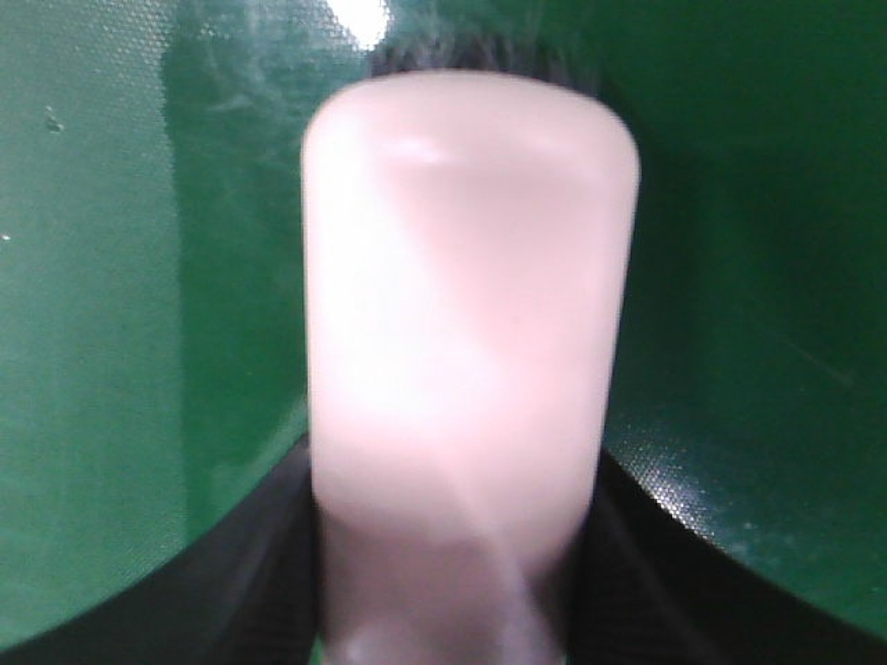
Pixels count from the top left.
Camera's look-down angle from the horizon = 62 deg
